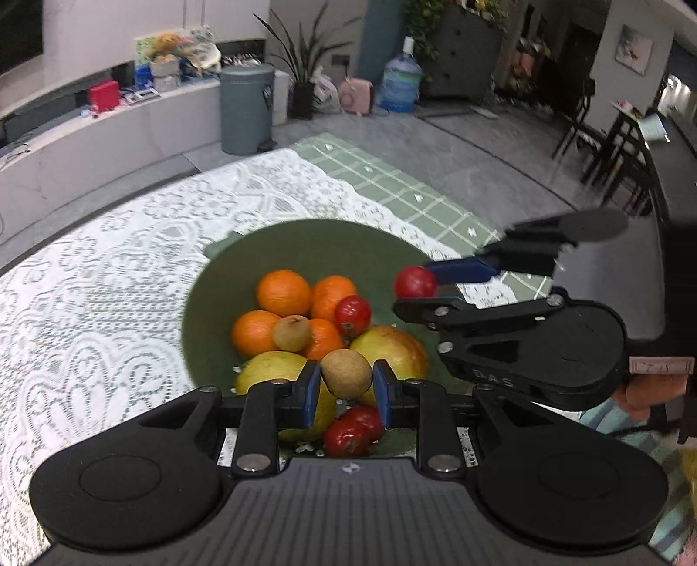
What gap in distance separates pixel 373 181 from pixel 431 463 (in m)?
0.47

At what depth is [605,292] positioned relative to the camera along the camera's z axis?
0.358 ft

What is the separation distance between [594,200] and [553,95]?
3.23 metres

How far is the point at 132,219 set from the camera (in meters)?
0.35

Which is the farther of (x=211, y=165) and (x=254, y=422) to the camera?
(x=211, y=165)

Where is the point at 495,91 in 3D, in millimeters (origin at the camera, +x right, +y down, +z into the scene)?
(1761, -2427, 3123)

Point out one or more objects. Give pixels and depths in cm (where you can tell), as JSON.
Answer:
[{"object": "water bottle", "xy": [399, 87]}, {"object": "tomato", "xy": [415, 282], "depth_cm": 20.8}, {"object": "brown kiwi", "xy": [346, 373], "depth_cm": 14.9}, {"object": "white lace cloth", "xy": [87, 283]}, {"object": "green checked tablecloth", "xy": [392, 187], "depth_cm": 48.3}, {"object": "green bowl", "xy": [314, 244], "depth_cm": 27.3}]

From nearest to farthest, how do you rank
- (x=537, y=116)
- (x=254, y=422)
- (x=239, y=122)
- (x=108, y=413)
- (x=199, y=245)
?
(x=254, y=422) → (x=108, y=413) → (x=199, y=245) → (x=239, y=122) → (x=537, y=116)

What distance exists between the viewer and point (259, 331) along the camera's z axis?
0.23 metres

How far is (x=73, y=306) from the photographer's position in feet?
0.84

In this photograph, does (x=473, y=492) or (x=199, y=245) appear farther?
(x=199, y=245)

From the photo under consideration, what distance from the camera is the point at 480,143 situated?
1.96m

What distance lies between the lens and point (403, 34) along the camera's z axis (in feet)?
6.22

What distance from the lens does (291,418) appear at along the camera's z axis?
0.10 meters

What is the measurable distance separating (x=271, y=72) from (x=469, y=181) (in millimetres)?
1069

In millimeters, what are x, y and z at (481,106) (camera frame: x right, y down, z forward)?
(1383, -1959, 2846)

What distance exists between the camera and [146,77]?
3.464ft

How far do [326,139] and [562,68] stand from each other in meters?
5.23
